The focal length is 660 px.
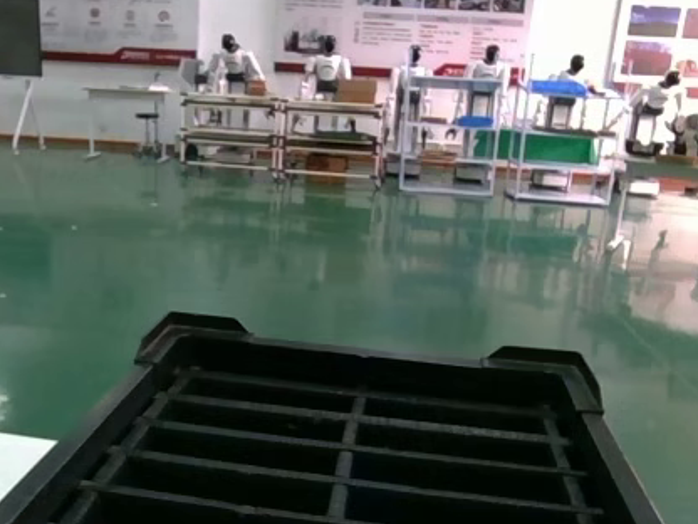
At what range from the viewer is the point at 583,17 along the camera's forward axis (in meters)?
5.936

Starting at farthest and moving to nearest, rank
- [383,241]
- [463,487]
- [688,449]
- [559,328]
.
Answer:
[383,241]
[559,328]
[688,449]
[463,487]

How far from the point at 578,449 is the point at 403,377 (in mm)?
137

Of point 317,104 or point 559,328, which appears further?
point 317,104

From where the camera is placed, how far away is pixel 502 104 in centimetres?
572.7

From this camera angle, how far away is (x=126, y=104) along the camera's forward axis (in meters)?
6.296

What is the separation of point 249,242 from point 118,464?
3650 millimetres

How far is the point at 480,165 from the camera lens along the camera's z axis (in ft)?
19.159

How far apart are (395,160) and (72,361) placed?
162.11 inches

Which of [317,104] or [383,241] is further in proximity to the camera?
[317,104]

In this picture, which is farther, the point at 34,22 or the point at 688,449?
the point at 34,22

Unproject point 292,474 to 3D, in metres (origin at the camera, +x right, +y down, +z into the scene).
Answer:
(-0.035, 0.132, 0.407)

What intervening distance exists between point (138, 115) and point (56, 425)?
4811mm

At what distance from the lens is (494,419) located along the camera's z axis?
0.498 metres

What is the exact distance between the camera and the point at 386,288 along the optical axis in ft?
11.231

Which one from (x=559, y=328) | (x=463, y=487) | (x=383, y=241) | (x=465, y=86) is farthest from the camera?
(x=465, y=86)

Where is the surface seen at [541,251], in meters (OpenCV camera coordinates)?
(1.230, -0.069, 4.321)

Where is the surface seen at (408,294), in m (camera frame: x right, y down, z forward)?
(0.297, 0.167, 3.366)

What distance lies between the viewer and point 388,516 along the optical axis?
1.300 ft

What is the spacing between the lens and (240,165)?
6.035 m

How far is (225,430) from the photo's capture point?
445 mm

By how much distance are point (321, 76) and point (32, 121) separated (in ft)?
9.870

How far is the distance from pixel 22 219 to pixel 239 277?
1776 millimetres
